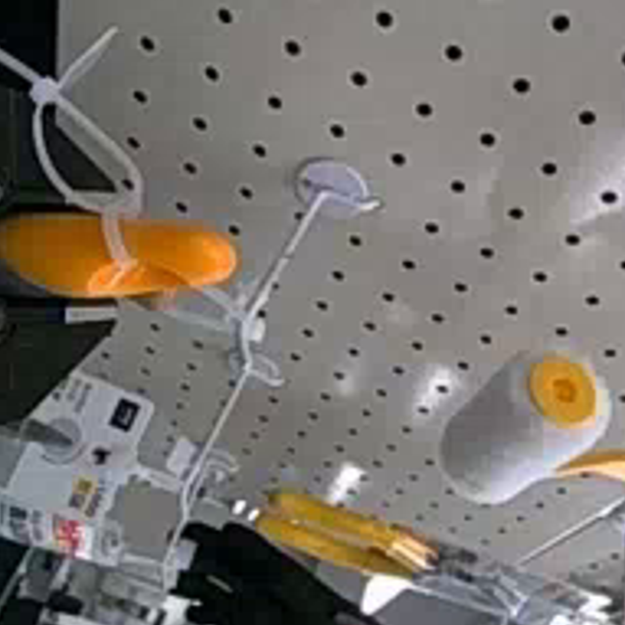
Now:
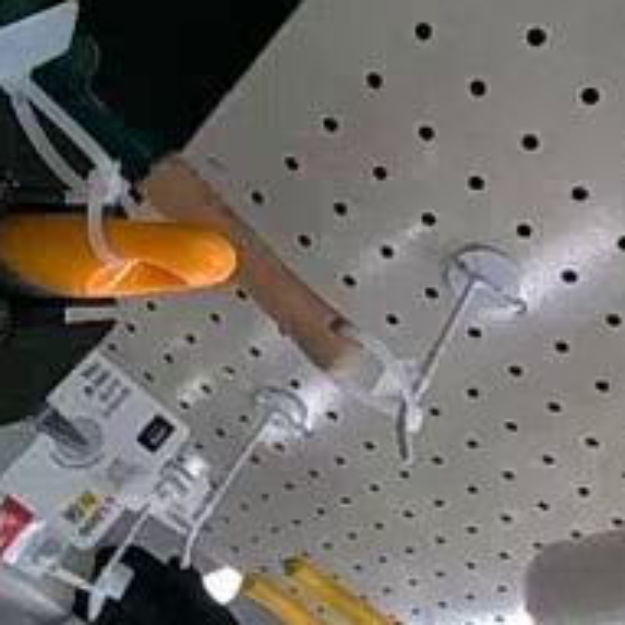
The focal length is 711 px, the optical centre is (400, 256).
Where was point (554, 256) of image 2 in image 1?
[376, 146]
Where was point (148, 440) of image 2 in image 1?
[120, 422]
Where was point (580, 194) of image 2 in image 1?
[365, 79]
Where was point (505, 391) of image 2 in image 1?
[413, 286]
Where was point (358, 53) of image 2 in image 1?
[122, 25]
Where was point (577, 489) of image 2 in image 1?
hidden
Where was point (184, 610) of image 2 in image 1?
[248, 566]
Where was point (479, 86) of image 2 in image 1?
[230, 14]
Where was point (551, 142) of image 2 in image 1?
[309, 41]
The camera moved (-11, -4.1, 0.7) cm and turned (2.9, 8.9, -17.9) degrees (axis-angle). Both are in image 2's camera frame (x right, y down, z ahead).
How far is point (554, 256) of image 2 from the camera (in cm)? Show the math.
Same point in image 1: (376, 146)
Lens distortion: small
Corrected for the turn = (376, 146) rotated by (-2.9, -8.9, 17.9) degrees = (296, 162)
Parallax in x = 296 − 554 = -258 px
Pixels from centre = 296 − 400 = -104 px
Depth = (focal length × move right − pixels from centre × move ahead) ÷ parallax = (711 × (-11) − (-104) × 0.7) ÷ (-258) = (-7821 − (-72.8)) ÷ (-258) = -7748.2 ÷ (-258) = 30.0 cm
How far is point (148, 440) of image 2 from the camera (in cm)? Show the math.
Same point in image 1: (120, 422)
Lens distortion: small
Corrected for the turn = (120, 422) rotated by (-2.9, -8.9, 17.9) degrees = (-68, 354)
Parallax in x = -68 − 148 = -216 px
Pixels from centre = -68 − 400 = -468 px
Depth = (focal length × move right − pixels from centre × move ahead) ÷ parallax = (711 × (-11) − (-468) × 0.7) ÷ (-216) = (-7821 − (-327.6)) ÷ (-216) = -7493.4 ÷ (-216) = 34.7 cm
